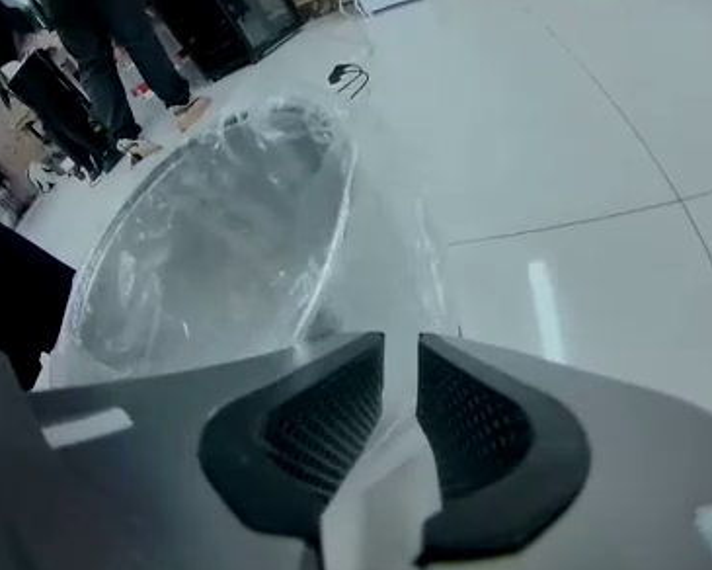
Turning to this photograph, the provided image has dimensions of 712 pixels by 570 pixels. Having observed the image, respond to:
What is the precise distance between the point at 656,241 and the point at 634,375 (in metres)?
0.18

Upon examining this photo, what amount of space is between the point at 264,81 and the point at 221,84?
47.0 cm

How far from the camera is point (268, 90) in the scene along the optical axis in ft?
3.14

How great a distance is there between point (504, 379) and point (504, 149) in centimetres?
47.6

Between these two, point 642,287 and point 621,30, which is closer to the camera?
point 642,287

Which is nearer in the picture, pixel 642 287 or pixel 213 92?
pixel 642 287

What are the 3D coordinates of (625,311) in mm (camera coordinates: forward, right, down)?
(273, 310, 54)

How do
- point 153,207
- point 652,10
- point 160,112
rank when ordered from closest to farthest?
point 153,207 → point 652,10 → point 160,112

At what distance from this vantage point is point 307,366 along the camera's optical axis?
0.09 meters

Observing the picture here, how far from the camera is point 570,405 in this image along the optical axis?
0.06 metres

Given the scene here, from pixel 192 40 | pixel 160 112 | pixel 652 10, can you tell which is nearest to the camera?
pixel 652 10

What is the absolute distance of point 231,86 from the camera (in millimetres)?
1195

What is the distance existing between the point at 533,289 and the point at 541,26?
76.6 centimetres

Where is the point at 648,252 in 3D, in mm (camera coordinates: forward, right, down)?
(271, 368, -13)

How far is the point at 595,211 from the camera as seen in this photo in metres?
0.32

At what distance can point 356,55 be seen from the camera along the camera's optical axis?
0.80 m

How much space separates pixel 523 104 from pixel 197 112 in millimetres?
1313

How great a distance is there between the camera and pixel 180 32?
112.0cm

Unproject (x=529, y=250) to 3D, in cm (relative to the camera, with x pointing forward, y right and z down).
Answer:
(35.4, 23.1, -3.5)

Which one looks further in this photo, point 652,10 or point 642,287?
point 652,10

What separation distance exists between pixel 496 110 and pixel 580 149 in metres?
0.19

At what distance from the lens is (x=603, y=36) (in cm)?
38.7

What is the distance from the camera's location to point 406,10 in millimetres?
838
